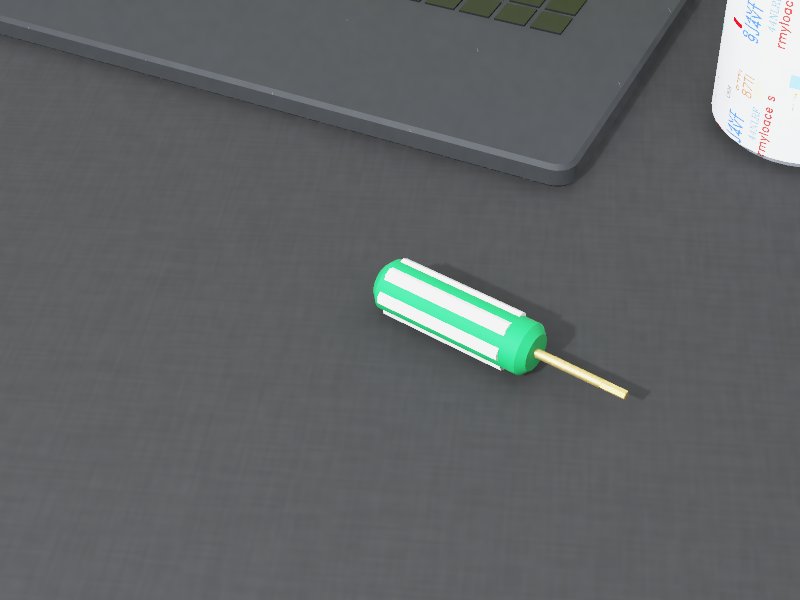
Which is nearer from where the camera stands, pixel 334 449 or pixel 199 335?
pixel 334 449

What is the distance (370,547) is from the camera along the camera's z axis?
17.07 inches

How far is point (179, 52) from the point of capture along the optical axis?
63.8 cm

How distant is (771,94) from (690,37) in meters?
0.112

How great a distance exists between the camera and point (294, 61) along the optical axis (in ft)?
2.062

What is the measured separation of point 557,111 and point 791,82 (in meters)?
0.103

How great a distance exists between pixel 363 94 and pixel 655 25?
0.494 feet

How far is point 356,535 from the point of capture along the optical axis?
43.7 cm

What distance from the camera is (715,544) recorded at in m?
0.430

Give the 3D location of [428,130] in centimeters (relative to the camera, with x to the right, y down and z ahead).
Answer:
(1.3, -7.5, 58.4)

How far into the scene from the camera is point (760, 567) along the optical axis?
1.388 ft

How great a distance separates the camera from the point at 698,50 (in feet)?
2.121

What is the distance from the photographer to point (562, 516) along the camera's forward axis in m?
0.440

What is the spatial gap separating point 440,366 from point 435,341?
0.013m

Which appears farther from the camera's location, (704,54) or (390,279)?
(704,54)

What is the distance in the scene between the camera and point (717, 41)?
25.66 inches

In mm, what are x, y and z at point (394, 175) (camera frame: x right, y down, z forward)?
(-2, -55, 580)

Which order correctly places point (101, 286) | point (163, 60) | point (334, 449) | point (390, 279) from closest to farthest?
point (334, 449), point (390, 279), point (101, 286), point (163, 60)

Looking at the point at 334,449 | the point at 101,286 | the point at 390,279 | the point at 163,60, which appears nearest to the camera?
the point at 334,449

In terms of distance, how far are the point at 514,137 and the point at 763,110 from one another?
106 millimetres

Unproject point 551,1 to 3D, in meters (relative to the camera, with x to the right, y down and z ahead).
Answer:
(0.076, -0.149, 0.660)

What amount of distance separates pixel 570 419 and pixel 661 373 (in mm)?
42

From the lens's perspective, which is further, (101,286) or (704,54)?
(704,54)
